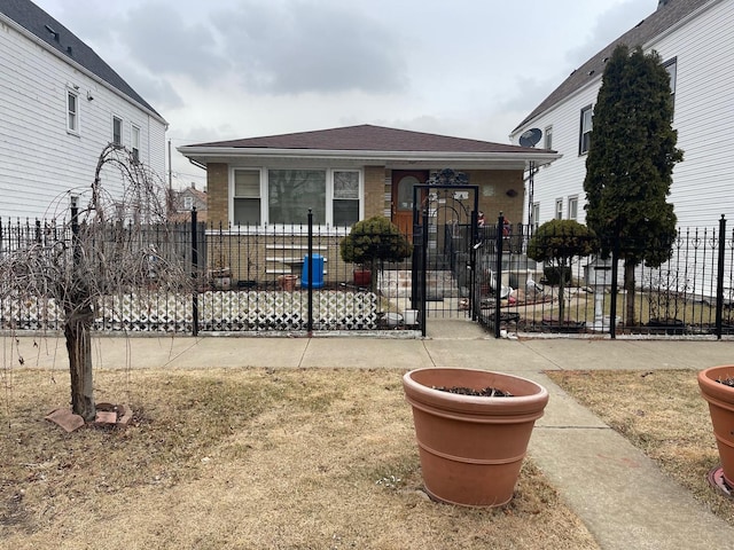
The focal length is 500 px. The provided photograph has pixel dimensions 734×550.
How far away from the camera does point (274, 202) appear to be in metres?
13.8

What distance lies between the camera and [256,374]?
5.79 metres

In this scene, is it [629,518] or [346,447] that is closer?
[629,518]

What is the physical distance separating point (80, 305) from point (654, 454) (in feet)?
14.3

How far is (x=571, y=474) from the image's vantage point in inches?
135

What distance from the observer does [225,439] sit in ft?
12.8

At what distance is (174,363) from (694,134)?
44.7 ft

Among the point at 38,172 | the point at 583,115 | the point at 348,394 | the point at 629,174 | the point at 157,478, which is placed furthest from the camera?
the point at 583,115

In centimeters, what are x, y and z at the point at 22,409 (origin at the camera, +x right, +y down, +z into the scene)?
(-308, 121, 445)

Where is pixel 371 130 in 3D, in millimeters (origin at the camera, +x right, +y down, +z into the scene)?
(132, -4764, 16328)

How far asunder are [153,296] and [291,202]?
10.0 meters

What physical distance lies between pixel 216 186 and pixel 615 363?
10.8 meters

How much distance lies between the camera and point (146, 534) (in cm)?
265

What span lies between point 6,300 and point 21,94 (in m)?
12.3

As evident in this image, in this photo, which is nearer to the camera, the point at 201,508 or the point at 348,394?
the point at 201,508

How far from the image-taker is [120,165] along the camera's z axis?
13.2 ft

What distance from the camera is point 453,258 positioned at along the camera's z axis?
1247 centimetres

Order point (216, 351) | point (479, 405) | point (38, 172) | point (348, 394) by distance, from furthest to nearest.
point (38, 172) > point (216, 351) > point (348, 394) > point (479, 405)

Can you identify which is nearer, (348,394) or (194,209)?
(348,394)

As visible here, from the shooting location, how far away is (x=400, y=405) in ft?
15.7

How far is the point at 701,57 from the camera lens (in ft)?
40.9

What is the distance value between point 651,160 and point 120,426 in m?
8.55

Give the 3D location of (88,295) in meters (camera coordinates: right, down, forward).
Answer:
(-2.04, 0.15, 3.65)
